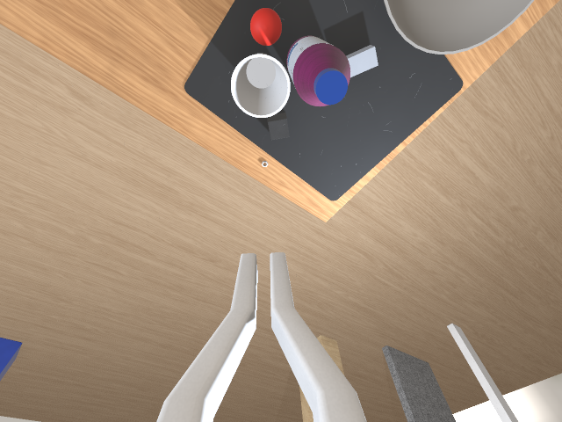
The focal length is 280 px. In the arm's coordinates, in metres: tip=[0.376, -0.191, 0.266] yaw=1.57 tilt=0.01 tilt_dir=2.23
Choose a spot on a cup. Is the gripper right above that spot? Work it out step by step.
Cup: at (260, 85)
Where the gripper would land: (262, 98)
Offset right in the picture ≈ -0.004 m
Offset up in the picture ≈ 0.008 m
Picture right, in the arm's axes = (cos(yaw), sin(yaw)) = (cos(1.57), sin(1.57)) = (0.001, 1.000)
Picture up, in the arm's axes = (-sin(yaw), cos(yaw)) = (-1.000, 0.001)
Move = offset right * picture right + offset up * picture up = -0.004 * (0.001, 1.000) + 0.008 * (-1.000, 0.001) = (-0.008, -0.004) m
Goal = tip + move = (0.376, -0.191) + (-0.008, -0.004) = (0.368, -0.195) m
Distance to move = sqrt((-0.008)^2 + (-0.004)^2) = 0.009 m
Lined up (within 0.02 m)? 0.009 < 0.02, so yes
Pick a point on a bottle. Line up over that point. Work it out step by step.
Bottle: at (316, 69)
Where the gripper would land: (262, 98)
Offset right in the picture ≈ 0.054 m
Offset up in the picture ≈ 0.050 m
Picture right, in the arm's axes = (cos(yaw), sin(yaw)) = (cos(1.57), sin(1.57)) = (0.001, 1.000)
Picture up, in the arm's axes = (-sin(yaw), cos(yaw)) = (-1.000, 0.001)
Move = offset right * picture right + offset up * picture up = 0.054 * (0.001, 1.000) + 0.050 * (-1.000, 0.001) = (-0.050, 0.054) m
Goal = tip + move = (0.376, -0.191) + (-0.050, 0.054) = (0.326, -0.137) m
Distance to move = sqrt((-0.050)^2 + 0.054^2) = 0.074 m
Lined up to begin with (within 0.02 m)? 0.074 >= 0.02, so no
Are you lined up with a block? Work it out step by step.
Block: at (363, 60)
Where the gripper would land: (262, 98)
Offset right in the picture ≈ 0.138 m
Offset up in the picture ≈ 0.041 m
Picture right, in the arm's axes = (cos(yaw), sin(yaw)) = (cos(1.57), sin(1.57)) = (0.001, 1.000)
Picture up, in the arm's axes = (-sin(yaw), cos(yaw)) = (-1.000, 0.001)
Move = offset right * picture right + offset up * picture up = 0.138 * (0.001, 1.000) + 0.041 * (-1.000, 0.001) = (-0.041, 0.138) m
Goal = tip + move = (0.376, -0.191) + (-0.041, 0.138) = (0.335, -0.053) m
Distance to move = sqrt((-0.041)^2 + 0.138^2) = 0.144 m
Lined up (within 0.02 m)? 0.144 >= 0.02, so no
